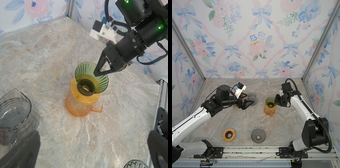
Input: Side offset from my fingertips to the grey pitcher at [13, 118]? (in centimetres) Reply in plain English.
Output: Probably 23.4 centimetres left.
Input: Give the horizontal offset in the image from the fingertips to the collar at [86, 98]. (in centimetres) Reply in plain English.
Output: Roughly 2.1 centimetres left.
Input: What's the z-distance of the collar at [86, 98] from the camera? (in centimetres) Reply in plain English.
Output: About 33.1 centimetres from the camera.
Input: How far must you still advance to be level with the grey pitcher at [13, 118]? (in centimetres) Reply in plain English.
Output: About 17.7 centimetres, forward only.
